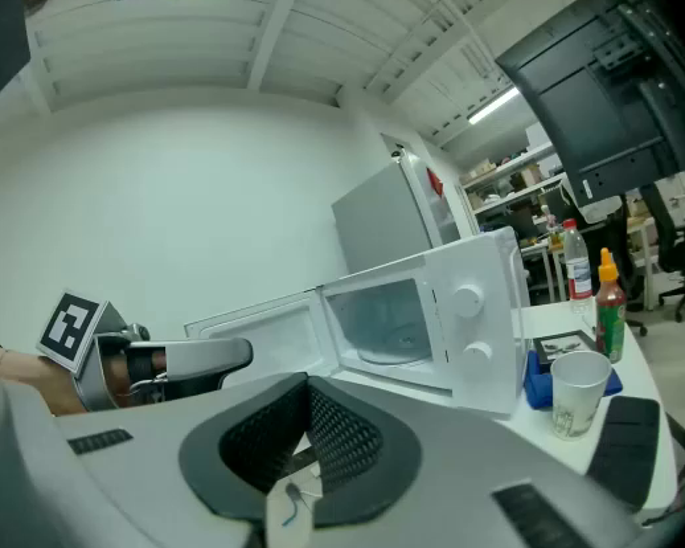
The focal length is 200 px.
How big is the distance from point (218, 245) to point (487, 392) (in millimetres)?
1146

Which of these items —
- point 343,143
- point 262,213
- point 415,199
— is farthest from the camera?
point 343,143

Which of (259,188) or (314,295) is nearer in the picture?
(314,295)

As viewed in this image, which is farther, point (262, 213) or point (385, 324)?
point (262, 213)

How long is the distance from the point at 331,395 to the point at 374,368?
16.40 inches

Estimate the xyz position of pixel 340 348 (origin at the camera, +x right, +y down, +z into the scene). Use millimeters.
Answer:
(-3, 217, 564)

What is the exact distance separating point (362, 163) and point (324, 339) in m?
1.831

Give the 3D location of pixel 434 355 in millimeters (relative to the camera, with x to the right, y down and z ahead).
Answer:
(167, 144, 337)

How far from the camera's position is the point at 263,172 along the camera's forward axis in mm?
1196

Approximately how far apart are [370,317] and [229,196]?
1025mm

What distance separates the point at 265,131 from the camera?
1.296 m

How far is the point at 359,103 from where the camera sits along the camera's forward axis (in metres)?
1.810

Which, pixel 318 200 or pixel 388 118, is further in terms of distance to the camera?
pixel 388 118

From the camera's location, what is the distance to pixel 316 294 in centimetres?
55.8

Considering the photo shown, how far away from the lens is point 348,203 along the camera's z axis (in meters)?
1.222

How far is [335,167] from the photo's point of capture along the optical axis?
5.277 ft

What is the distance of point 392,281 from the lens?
1.266 feet

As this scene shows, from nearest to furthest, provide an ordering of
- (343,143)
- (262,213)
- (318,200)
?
(262,213) → (318,200) → (343,143)

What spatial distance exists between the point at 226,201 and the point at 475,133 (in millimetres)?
4531

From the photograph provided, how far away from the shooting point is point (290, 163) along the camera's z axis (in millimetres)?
1348

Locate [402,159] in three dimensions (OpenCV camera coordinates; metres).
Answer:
(0.319, -0.581, 0.946)

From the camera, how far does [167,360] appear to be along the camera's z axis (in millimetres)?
114

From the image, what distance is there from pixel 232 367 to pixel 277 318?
0.351 m
